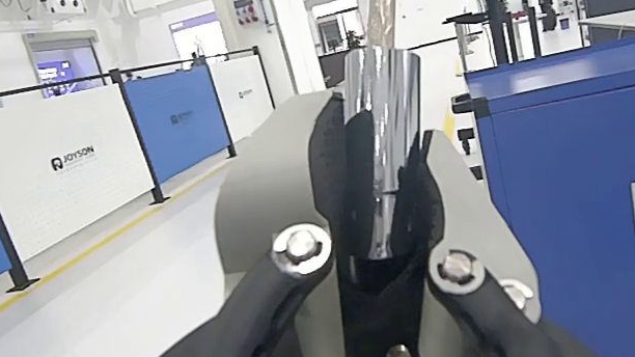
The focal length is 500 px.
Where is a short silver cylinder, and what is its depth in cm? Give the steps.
Position in the image: (383, 79)
Edge pixels: (382, 48), (382, 258)
Apparent size = 258 − 48 = 210 px
Physical size ≈ 4.9 cm
Depth = focal length × physical size / apparent size = 500 × 4.9 / 210 = 11.7 cm
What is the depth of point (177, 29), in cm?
634.4
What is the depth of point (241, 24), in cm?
592.1
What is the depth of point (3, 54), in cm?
551.6
